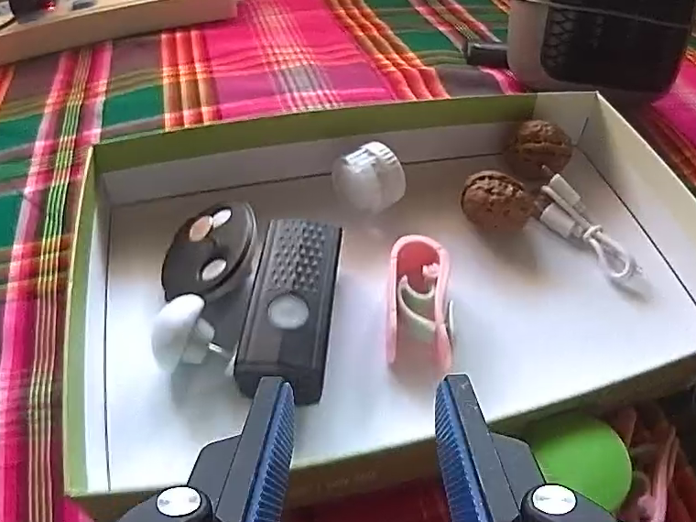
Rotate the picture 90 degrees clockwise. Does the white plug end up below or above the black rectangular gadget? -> Above
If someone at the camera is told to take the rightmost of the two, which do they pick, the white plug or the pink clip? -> The pink clip
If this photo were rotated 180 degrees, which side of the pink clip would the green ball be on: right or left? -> Left
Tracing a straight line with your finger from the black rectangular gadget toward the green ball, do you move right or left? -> Right
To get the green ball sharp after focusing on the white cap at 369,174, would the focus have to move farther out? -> No
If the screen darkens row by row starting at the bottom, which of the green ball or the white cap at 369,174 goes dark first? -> The green ball
